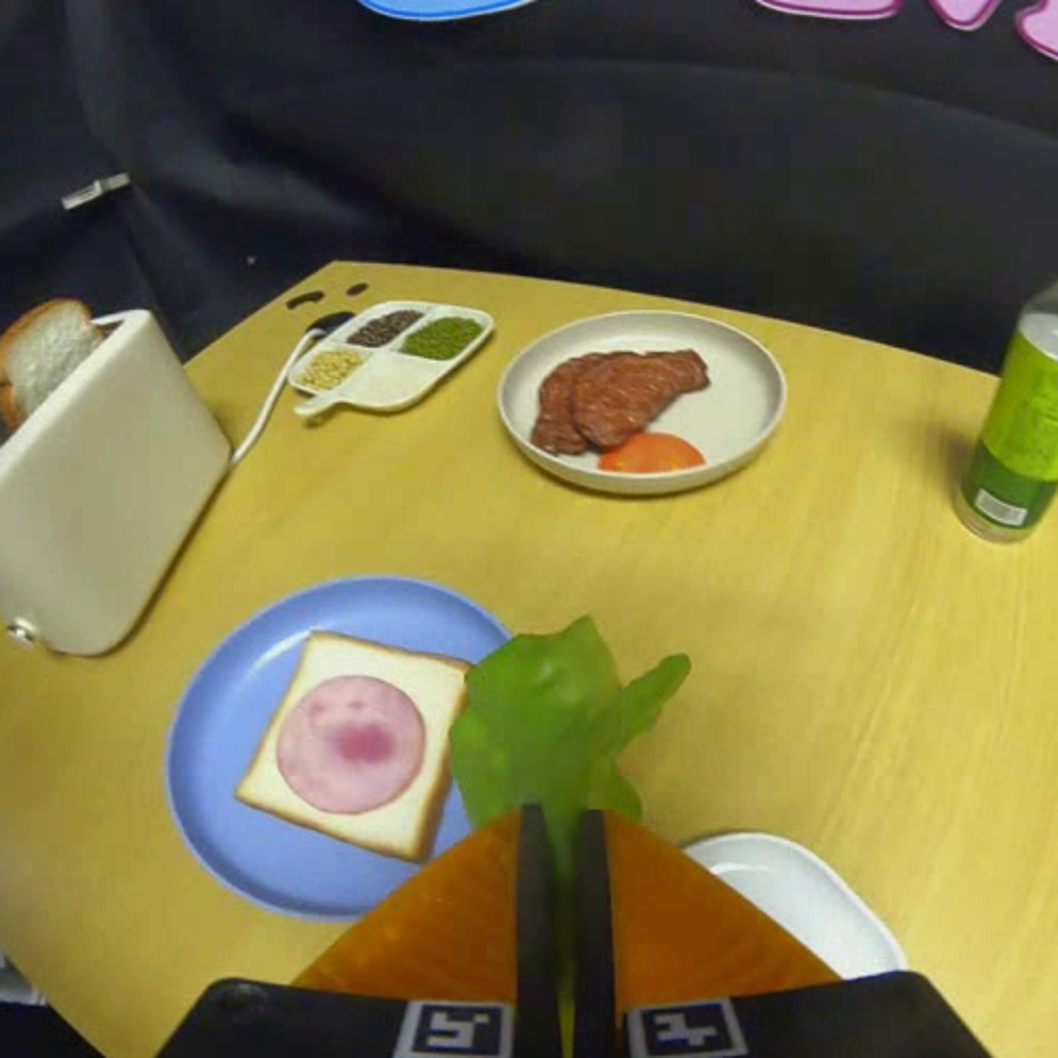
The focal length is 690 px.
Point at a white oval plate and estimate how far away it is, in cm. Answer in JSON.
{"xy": [728, 414], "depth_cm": 47.3}
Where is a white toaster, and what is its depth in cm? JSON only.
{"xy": [53, 508], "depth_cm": 31.4}
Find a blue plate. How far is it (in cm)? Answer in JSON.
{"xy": [287, 867], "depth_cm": 27.3}
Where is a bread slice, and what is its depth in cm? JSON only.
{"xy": [390, 831], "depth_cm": 27.3}
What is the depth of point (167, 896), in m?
0.268
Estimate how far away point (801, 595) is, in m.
0.371
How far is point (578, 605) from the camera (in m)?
0.379
